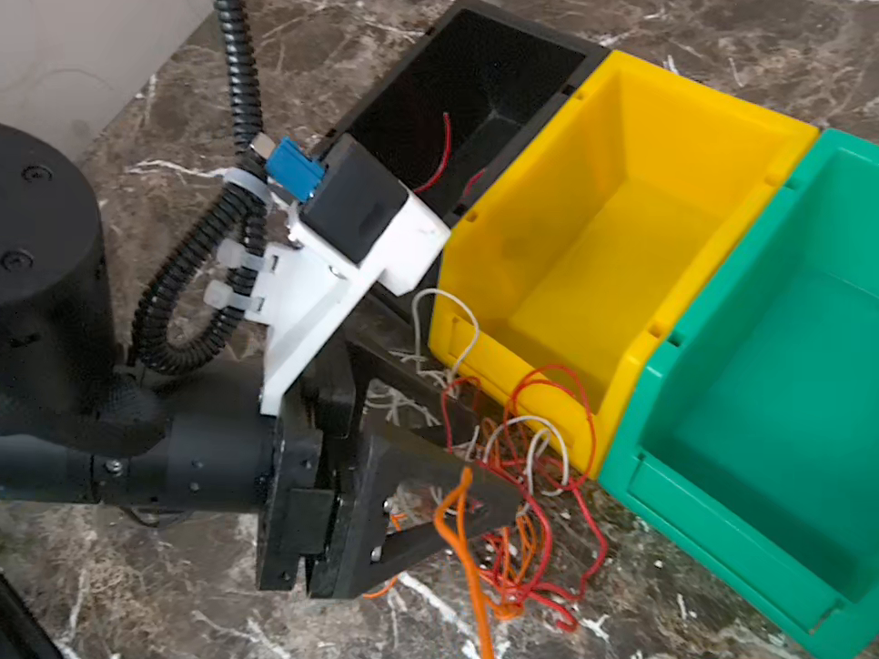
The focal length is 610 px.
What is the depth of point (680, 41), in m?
0.44
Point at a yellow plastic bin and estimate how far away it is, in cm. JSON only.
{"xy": [589, 249], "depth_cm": 37.8}
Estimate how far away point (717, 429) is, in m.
0.31
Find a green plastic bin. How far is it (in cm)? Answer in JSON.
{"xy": [856, 367], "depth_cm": 30.9}
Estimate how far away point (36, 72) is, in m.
0.57
